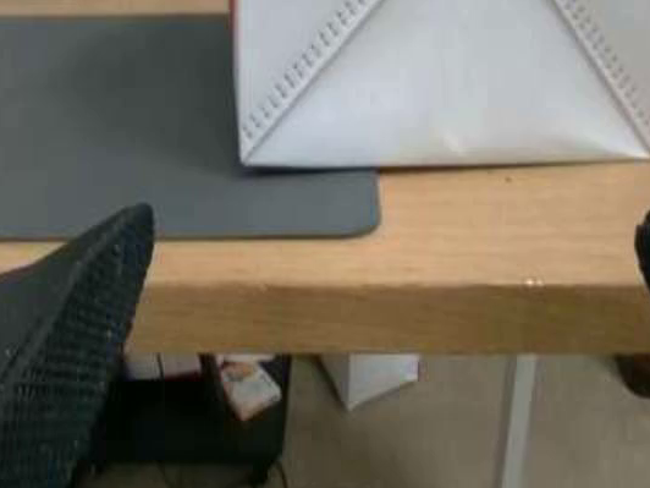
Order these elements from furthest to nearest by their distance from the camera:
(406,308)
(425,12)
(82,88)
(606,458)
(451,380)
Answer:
(451,380), (606,458), (82,88), (425,12), (406,308)

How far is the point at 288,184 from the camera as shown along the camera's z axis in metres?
0.243

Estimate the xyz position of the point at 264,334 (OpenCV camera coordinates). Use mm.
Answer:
(-18, 21, 186)

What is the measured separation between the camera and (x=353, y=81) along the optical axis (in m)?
0.245

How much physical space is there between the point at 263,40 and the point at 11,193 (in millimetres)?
112

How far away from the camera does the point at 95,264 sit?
0.326 ft

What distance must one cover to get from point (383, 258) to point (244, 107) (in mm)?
84

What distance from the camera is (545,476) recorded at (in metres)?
1.200

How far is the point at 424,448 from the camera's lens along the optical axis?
4.139 feet

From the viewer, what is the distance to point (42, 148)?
28.1 cm

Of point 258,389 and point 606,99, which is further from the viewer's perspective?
point 258,389

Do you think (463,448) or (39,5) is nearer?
(39,5)

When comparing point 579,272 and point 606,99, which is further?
point 606,99

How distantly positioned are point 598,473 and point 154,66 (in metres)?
1.138

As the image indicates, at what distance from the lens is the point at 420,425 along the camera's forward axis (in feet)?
4.321

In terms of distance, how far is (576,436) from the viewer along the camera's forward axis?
1.279m

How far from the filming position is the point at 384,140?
250 millimetres

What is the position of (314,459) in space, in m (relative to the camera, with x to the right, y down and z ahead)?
(-0.017, 0.331, 1.242)

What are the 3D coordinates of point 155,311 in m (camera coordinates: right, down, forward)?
(-0.052, 0.015, 0.188)

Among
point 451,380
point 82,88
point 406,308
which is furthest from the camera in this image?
point 451,380

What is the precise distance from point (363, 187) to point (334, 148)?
20mm

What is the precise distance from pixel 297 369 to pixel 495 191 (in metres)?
1.245

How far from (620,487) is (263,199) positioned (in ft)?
3.901
